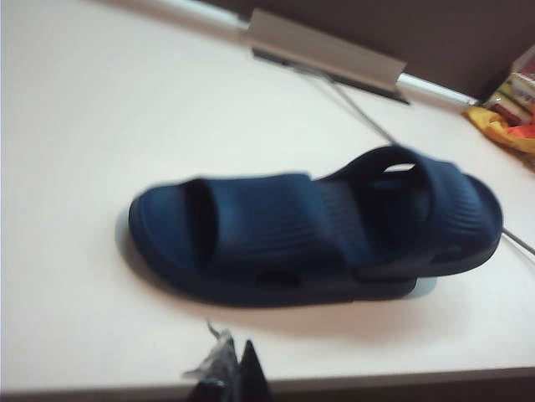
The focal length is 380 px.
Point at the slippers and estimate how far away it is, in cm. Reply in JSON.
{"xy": [318, 230], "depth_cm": 28.9}
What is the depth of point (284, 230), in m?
0.287
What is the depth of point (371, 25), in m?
0.815
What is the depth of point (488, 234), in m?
0.330
